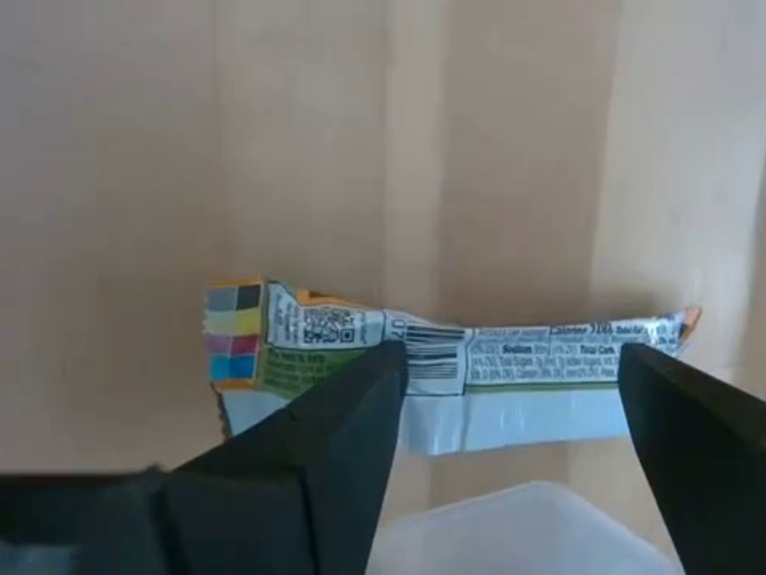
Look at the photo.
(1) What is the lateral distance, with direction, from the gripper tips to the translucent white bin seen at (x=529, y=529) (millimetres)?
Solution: Right 13mm
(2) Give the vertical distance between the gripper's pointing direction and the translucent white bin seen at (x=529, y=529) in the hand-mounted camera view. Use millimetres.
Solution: Down 66mm
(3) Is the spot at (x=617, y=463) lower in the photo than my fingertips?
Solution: Yes
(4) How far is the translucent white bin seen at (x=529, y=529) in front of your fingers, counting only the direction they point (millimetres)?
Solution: Around 23mm
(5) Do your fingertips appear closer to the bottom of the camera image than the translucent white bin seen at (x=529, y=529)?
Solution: No
